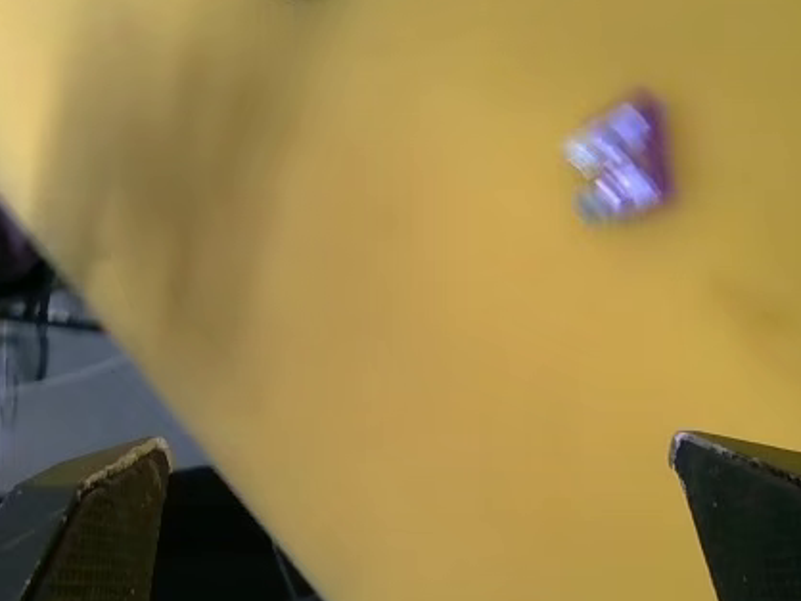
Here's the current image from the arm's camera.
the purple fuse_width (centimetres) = 1.6
